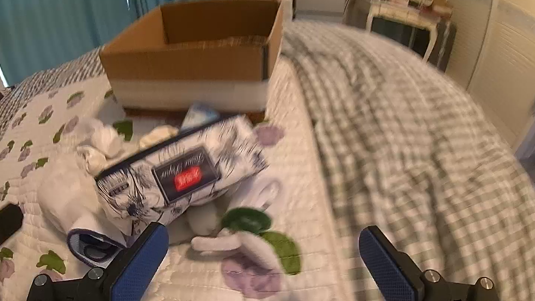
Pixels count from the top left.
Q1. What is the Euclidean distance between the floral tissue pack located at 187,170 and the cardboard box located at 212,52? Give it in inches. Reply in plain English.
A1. 5.2 inches

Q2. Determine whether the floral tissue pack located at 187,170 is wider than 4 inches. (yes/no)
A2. No.

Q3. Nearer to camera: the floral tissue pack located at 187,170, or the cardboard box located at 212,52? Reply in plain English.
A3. The closer one is the floral tissue pack.

